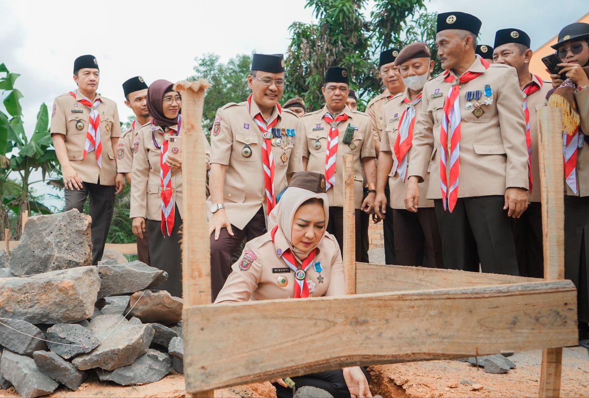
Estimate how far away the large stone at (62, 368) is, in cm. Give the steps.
Edges: (33, 353), (81, 383)
Real size ≈ 32.2 cm
Apparent size = sqrt((81 - 33)^2 + (383 - 353)^2) = 57 px
Focal length ≈ 520 px
Depth = focal length * real size / apparent size = 520 * 32.2 / 57 = 293.8 cm
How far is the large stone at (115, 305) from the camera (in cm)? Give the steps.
Edges: (101, 308), (126, 308)
Real size ≈ 17.8 cm
Apparent size = 126 - 101 = 25 px
Depth = focal length * real size / apparent size = 520 * 17.8 / 25 = 370.2 cm
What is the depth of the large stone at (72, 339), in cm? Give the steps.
Edges: (46, 342), (99, 342)
Real size ≈ 31.0 cm
Apparent size = 99 - 46 = 53 px
Depth = focal length * real size / apparent size = 520 * 31.0 / 53 = 304.2 cm
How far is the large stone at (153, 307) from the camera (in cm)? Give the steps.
Edges: (128, 304), (182, 310)
Real size ≈ 36.5 cm
Apparent size = sqrt((182 - 128)^2 + (310 - 304)^2) = 54 px
Depth = focal length * real size / apparent size = 520 * 36.5 / 54 = 351.5 cm
